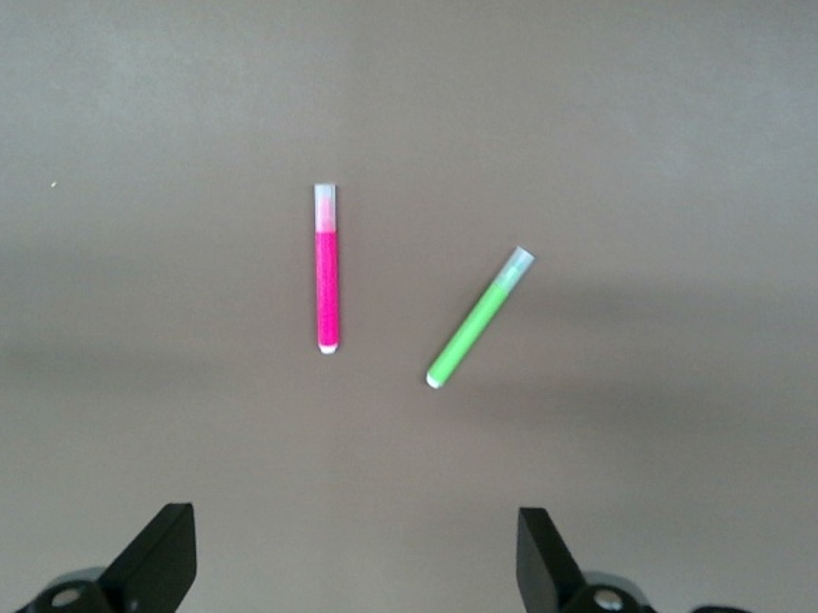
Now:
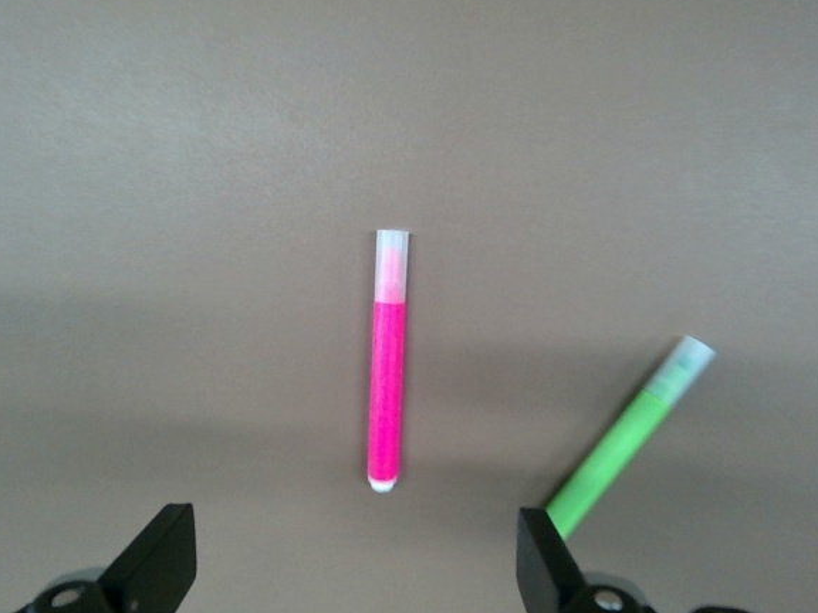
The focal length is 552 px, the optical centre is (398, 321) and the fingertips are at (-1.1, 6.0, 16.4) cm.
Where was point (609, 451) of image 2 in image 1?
[470, 325]
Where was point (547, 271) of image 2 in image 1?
[427, 208]
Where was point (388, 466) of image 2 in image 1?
[331, 337]
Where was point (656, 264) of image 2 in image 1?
[497, 201]
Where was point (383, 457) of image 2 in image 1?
[327, 332]
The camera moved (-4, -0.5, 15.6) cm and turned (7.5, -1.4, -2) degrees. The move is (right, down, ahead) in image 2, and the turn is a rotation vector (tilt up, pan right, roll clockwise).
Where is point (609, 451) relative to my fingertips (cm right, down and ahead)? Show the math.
Same point in image 1: (470, 325)
Lens distortion: small
With the camera's turn undone = (470, 325) rotated by (-7.5, 1.4, 2) degrees = (483, 401)
Disparity in x = 483 - 609 = -126 px
Pixels from centre = 483 - 398 = 85 px
Depth = (focal length × move right - pixels from centre × move ahead) / disparity = (552 × (-4) - 85 × 15.6) / (-126) = (-2208 - 1326) / (-126) = -3534 / (-126) = 28.0 cm
Right of the camera ≈ 10.9 cm
Down from the camera ≈ 6.7 cm
Offset = (right, down, depth) - fingertips = (10.9, 6.7, 28.0) - (-1.1, 6.0, 16.4) = (12.0, 0.7, 11.6) cm
If I closed now, would that point be between the fingertips? no
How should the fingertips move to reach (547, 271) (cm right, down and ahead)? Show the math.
Same point in image 1: (427, 208)
Lens distortion: small
With the camera's turn undone = (427, 208) rotated by (-7.5, 1.4, 2) degrees = (443, 283)
Disparity in x = 443 - 547 = -104 px
Pixels from centre = 443 - 398 = 45 px
Depth = (focal length × move right - pixels from centre × move ahead) / disparity = (552 × (-4) - 45 × 15.6) / (-104) = (-2208 - 702) / (-104) = -2910 / (-104) = 28.0 cm
Right of the camera = (x - centre x) × depth / focal length = (547 - 398) × 28.0 / 552 = 7.6 cm
Down from the camera = (y - centre y) × depth / focal length = (271 - 321) × 28.0 / 552 = -2.5 cm
Offset = (right, down, depth) - fingertips = (7.6, -2.5, 28.0) - (-1.1, 6.0, 16.4) = (8.7, -8.5, 11.6) cm
If I closed now, would that point be between the fingertips? no
